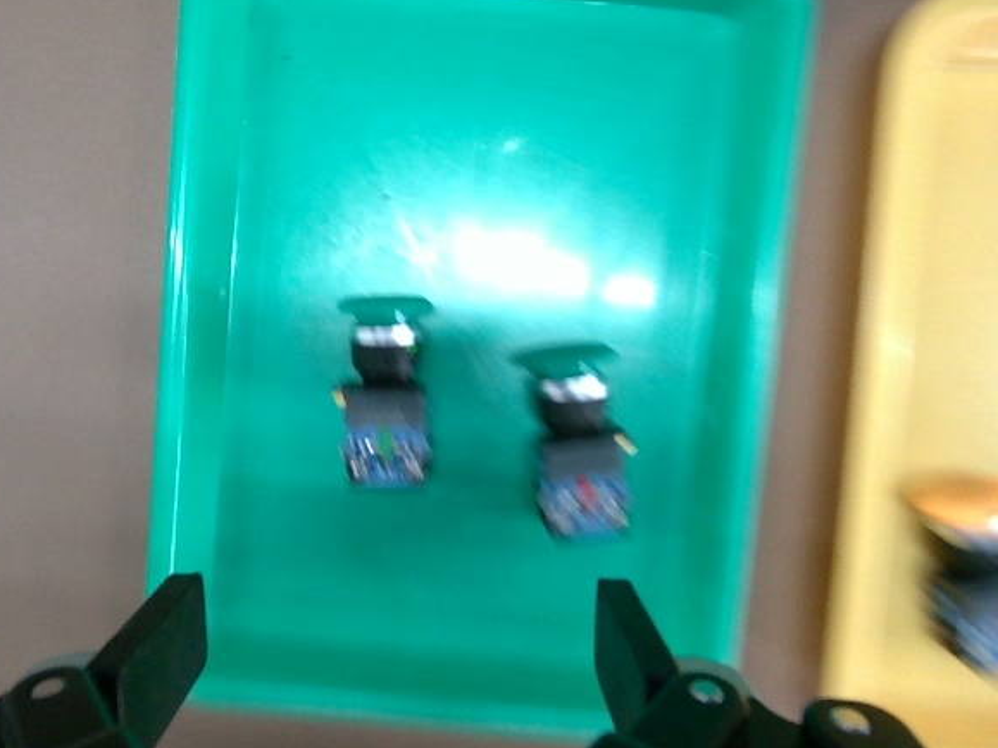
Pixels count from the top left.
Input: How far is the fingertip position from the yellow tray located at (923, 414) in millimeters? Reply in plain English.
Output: Measured from the fingertips, the yellow tray located at (923, 414) is 260 millimetres away.
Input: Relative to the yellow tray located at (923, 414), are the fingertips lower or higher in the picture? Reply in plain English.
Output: The fingertips are lower in the picture.
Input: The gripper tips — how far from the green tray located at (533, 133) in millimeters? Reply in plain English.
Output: Measured from the fingertips, the green tray located at (533, 133) is 206 millimetres away.
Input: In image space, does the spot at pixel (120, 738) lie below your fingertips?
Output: Yes.
